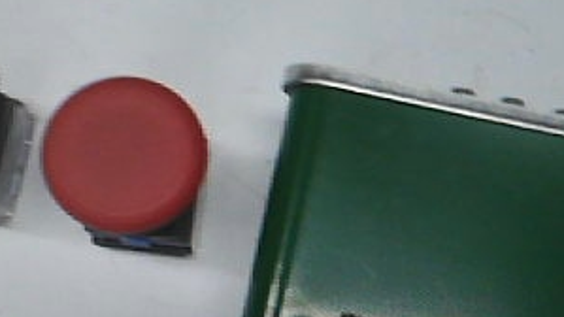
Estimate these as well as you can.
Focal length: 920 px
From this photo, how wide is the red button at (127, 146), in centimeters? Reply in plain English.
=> For the red button at (127, 146), the width is 3.8 centimeters.
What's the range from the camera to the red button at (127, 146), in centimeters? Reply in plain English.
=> The red button at (127, 146) has a depth from the camera of 22.1 centimeters.
